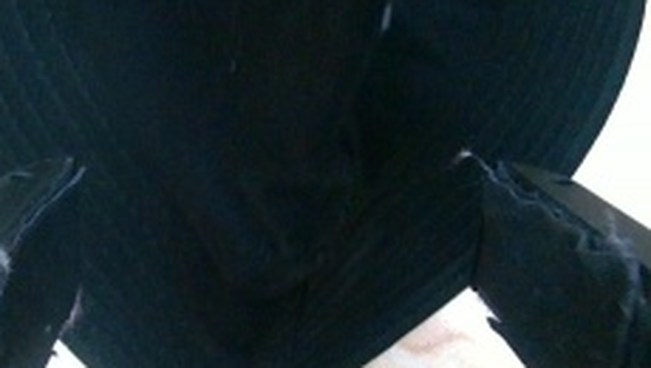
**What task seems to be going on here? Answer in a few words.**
Handling an item with a gripper

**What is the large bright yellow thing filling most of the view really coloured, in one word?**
Black

**So is the hat located at (256, 46) further from the camera than 8.3 cm, would you say? Yes or no?**
yes

**Depth to the surface at (188, 49), please.**
17.2 cm

**Is the surface at (284, 253) at less than 40 cm from the camera? Yes or no?**
yes

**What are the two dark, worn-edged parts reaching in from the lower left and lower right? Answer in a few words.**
The gripper's fingers

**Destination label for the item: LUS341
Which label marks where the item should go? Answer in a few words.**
LUS341

